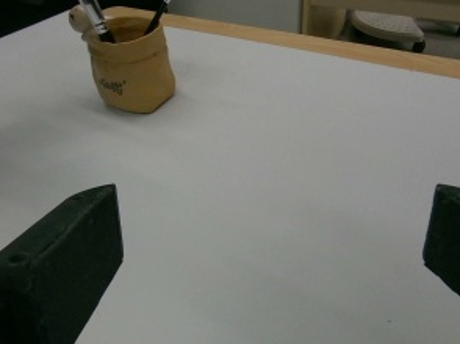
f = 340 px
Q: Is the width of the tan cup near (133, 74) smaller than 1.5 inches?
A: no
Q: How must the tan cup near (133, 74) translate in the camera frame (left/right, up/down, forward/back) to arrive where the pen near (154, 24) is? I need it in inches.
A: right by 0.7 inches / up by 2.0 inches / forward by 0.3 inches
